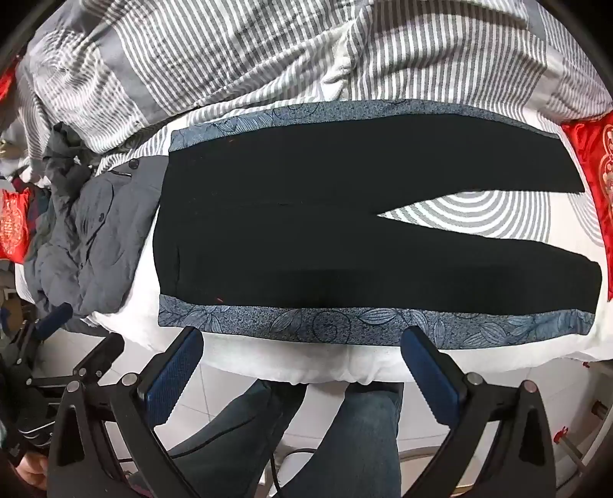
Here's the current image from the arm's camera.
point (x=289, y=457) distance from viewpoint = 788 mm
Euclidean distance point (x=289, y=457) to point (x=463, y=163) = 1193 mm
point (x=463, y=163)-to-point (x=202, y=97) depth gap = 86 mm
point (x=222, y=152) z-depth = 347 mm
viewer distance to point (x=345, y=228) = 291 mm
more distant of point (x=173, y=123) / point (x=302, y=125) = point (x=173, y=123)
